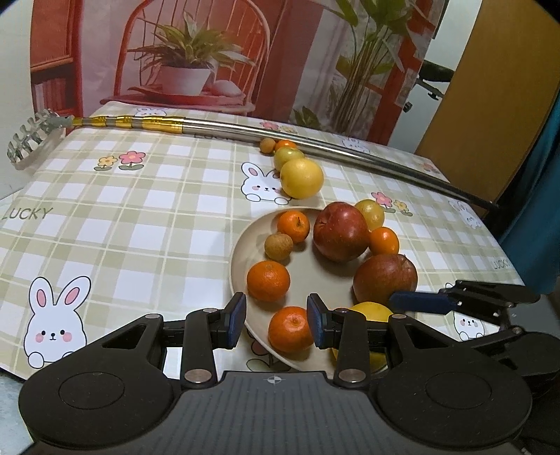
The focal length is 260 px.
**Question:** I'm wondering whether the red apple at [341, 234] is less wide than 0.1 m. (yes/no)
**Answer:** yes

**Question:** Tell me the width of the large yellow fruit at [302, 177] in the real world. Tell me briefly.
**Answer:** About 0.058 m across.

**Question:** How far is the pale plate from where the picture was taken? Answer in a sentence.
**Answer:** The depth is 0.269 m.

**Question:** How far is the long metal rod at [179, 125] from the pale plate at [312, 272]? Tell me briefly.
**Answer:** ~0.338 m

**Question:** What depth would a depth sensor at the camera report for the large yellow fruit at [302, 177]? Tell me briefly.
**Answer:** About 0.327 m.

